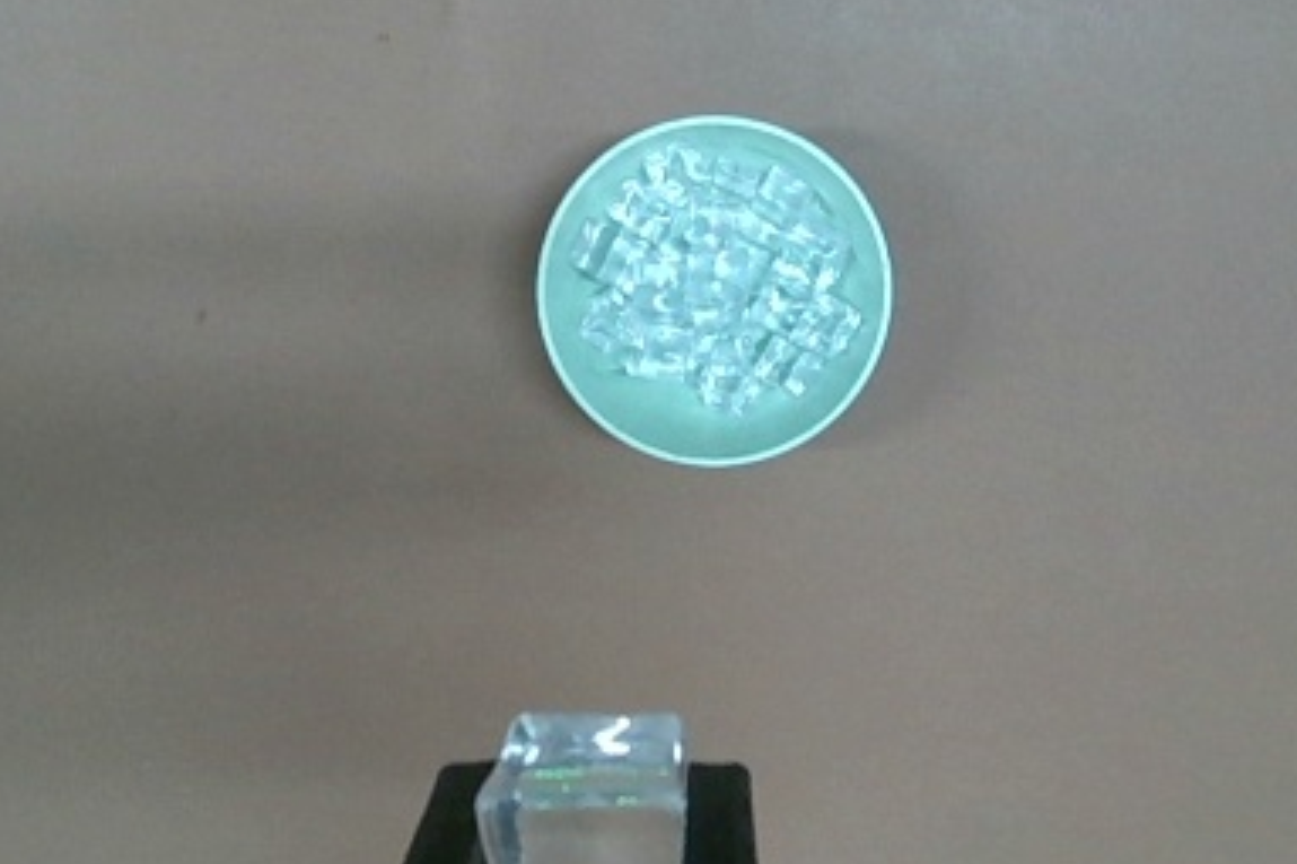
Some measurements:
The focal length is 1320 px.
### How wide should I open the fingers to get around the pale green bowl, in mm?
134

